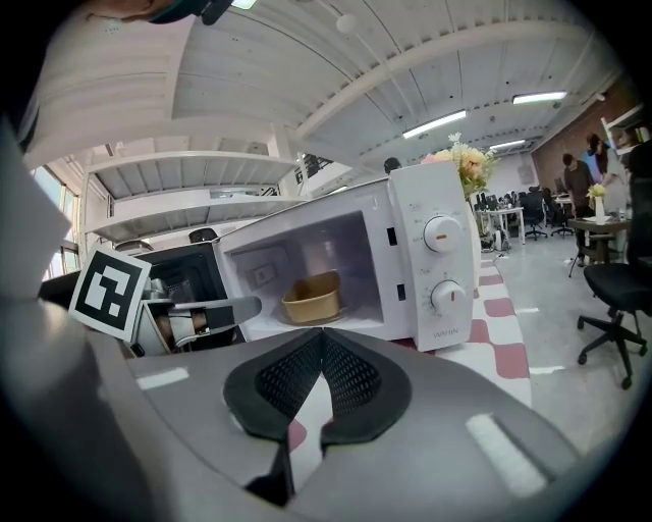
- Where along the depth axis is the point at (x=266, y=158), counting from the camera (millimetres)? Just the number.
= 1307
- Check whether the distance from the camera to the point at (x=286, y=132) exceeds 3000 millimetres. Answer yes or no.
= No
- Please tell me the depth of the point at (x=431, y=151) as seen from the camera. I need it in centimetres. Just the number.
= 317.4
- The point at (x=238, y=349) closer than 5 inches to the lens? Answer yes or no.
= Yes
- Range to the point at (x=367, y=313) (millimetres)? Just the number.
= 265
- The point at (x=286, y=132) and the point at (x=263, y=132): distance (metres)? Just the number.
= 0.458
